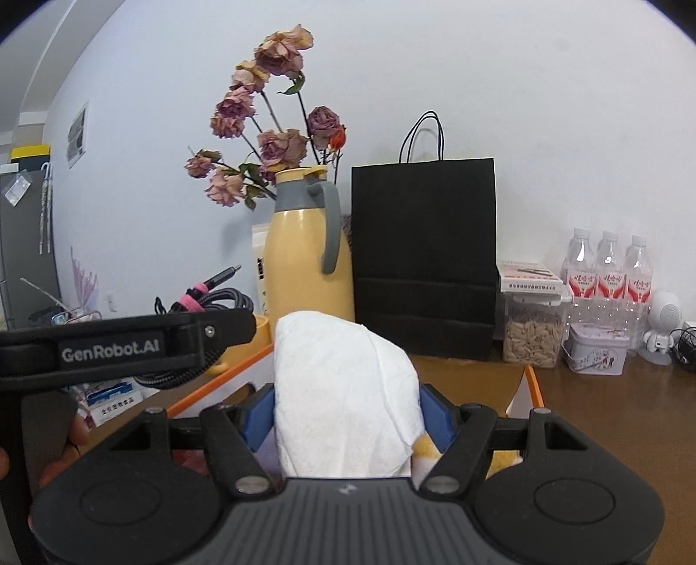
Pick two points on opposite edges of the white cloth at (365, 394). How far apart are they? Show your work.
Real size ~ 5.6 cm
Edges: (275, 394), (418, 394)
Size in pixels = 418 - 275 = 143 px
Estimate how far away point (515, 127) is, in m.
0.473
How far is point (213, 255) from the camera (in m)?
0.881
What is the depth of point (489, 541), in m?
0.039
